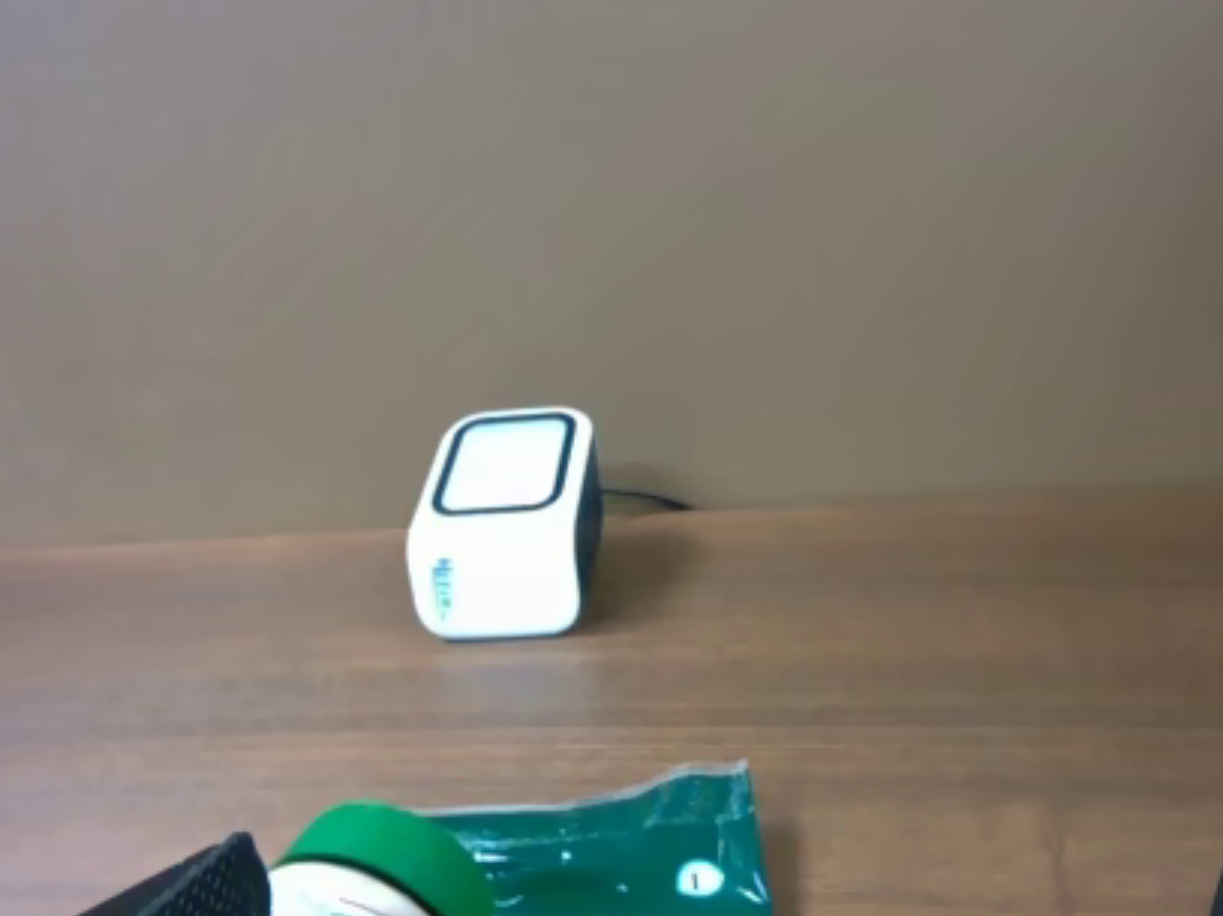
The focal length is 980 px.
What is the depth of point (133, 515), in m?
0.682
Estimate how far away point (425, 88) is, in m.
0.541
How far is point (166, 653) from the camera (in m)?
0.537
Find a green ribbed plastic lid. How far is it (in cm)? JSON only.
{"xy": [377, 839], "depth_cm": 28.1}
